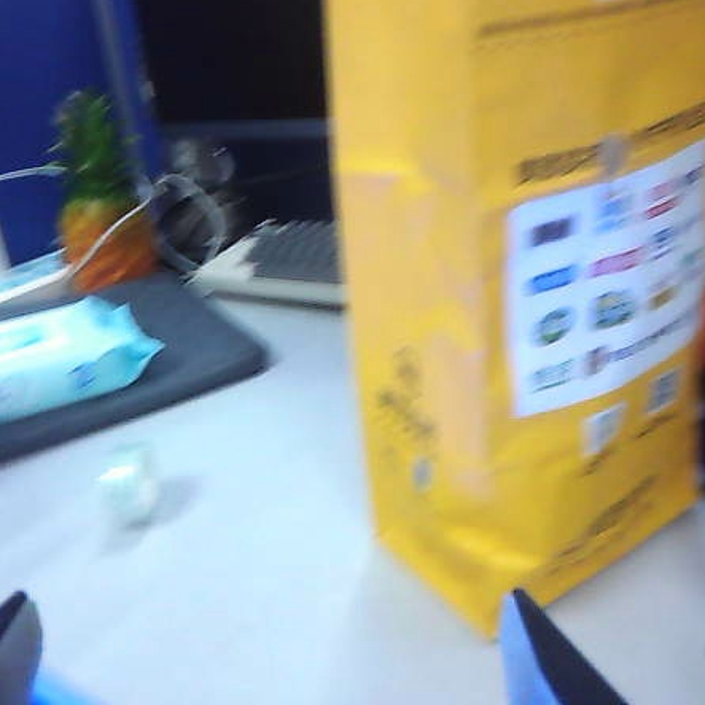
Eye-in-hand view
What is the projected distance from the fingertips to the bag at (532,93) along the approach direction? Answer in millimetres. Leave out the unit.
180
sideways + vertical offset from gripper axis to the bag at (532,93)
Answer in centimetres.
right: 6.8, up: 2.1
